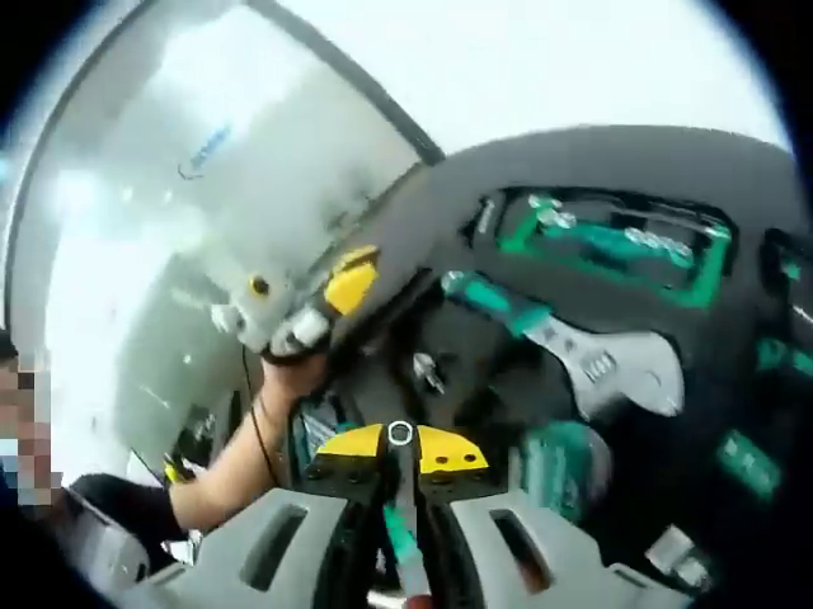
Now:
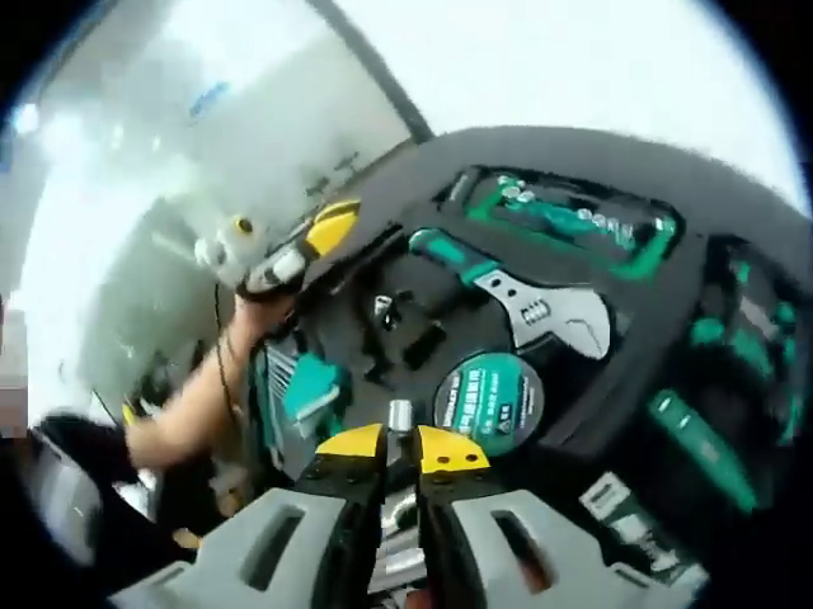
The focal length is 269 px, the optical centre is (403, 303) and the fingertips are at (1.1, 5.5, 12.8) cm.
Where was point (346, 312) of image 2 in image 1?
[383, 375]
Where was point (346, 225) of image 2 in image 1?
[364, 280]
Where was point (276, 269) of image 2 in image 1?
[297, 333]
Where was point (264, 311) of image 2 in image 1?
[294, 374]
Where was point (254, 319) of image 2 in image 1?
[285, 382]
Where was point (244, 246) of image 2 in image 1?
[262, 309]
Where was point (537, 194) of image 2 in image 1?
[577, 215]
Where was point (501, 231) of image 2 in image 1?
[542, 264]
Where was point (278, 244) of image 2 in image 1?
[299, 301]
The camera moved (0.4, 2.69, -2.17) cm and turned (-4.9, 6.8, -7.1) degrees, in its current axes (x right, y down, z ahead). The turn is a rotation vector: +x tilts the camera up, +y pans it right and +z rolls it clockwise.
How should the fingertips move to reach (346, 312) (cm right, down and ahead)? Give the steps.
In image 1: (383, 375)
Lens distortion: small
Without the rotation = (383, 375) rotated by (4.9, -6.8, 7.1) degrees = (344, 347)
Disparity in y = 347 − 312 = 35 px
Pixels from centre = 347 − 303 = 44 px
Depth = (focal length × move down − pixels from centre × move ahead) ÷ disparity = (269 × 2.69 − 44 × (-2.17)) ÷ 35 = (723.61 − (-95.48)) ÷ 35 = 819.09 ÷ 35 = 23.4 cm
Right of the camera = (x − centre x) × depth ÷ focal length = (346 − 403) × 23.4 ÷ 269 = -5.0 cm
Down from the camera = (y − centre y) × depth ÷ focal length = (312 − 303) × 23.4 ÷ 269 = 0.8 cm
Offset = (right, down, depth) − fingertips = (-5.0, 0.8, 23.4) − (1.1, 5.5, 12.8) = (-6.1, -4.7, 10.6) cm
Is that point where the fingertips would close? no
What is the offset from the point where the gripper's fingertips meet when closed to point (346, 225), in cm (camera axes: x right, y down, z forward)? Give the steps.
In image 1: (364, 280)
Lens distortion: too large to triangulate
Estimated depth ≈ 24.7 cm
Right of the camera ≈ -5.6 cm
Down from the camera ≈ -7.5 cm
Offset = (right, down, depth) − fingertips = (-5.6, -7.5, 24.7) − (1.1, 5.5, 12.8) = (-6.7, -13.0, 11.9) cm
Is that point where the fingertips would close? no
